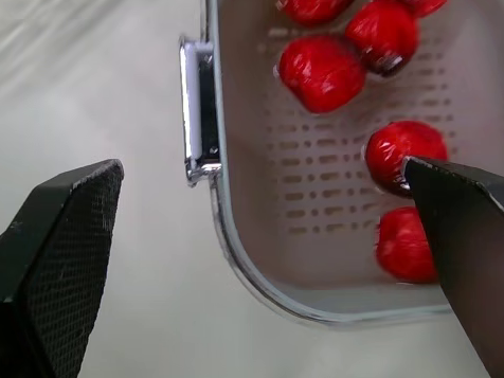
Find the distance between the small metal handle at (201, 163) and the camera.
The small metal handle at (201, 163) sits about 132 millimetres away.
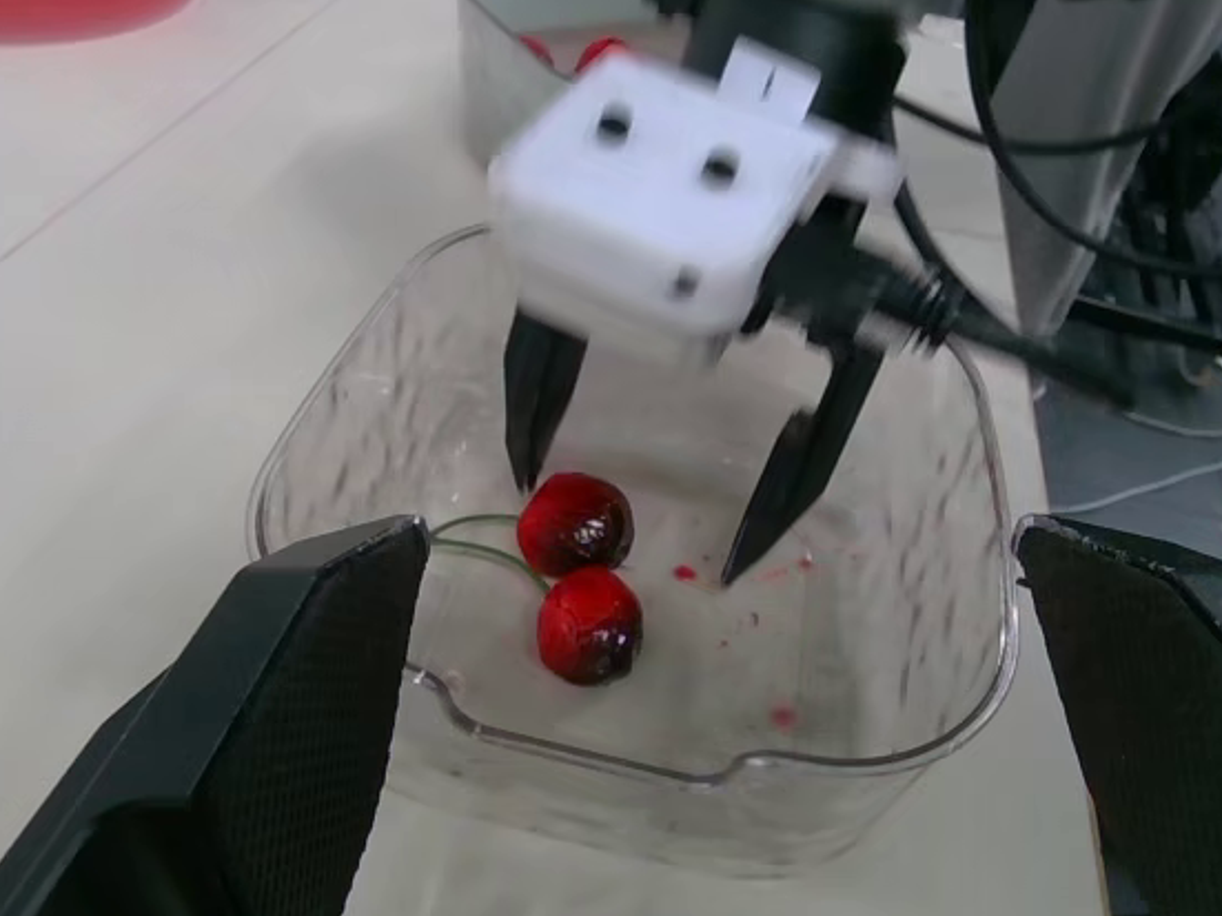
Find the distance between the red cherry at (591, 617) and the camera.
The red cherry at (591, 617) sits about 228 millimetres away.
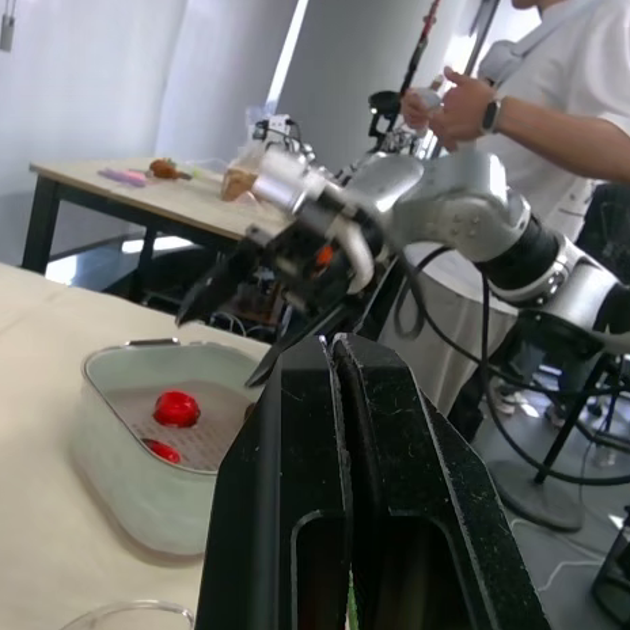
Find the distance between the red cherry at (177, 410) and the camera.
The red cherry at (177, 410) sits about 407 millimetres away.
